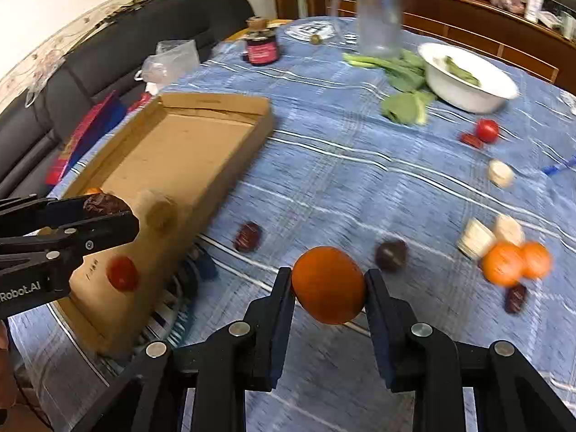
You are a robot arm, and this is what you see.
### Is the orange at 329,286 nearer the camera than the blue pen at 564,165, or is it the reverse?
The orange.

